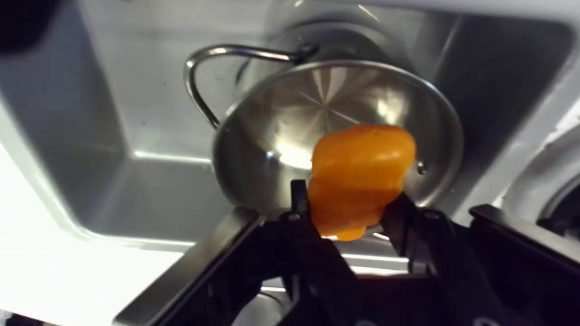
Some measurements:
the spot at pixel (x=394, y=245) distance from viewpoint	0.148 meters.
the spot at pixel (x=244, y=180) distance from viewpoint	0.194 meters.
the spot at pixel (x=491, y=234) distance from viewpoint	0.116 meters.
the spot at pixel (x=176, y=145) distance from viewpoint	0.258 meters.
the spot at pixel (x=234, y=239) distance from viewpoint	0.108 meters.
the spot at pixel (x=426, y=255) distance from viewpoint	0.106 meters.
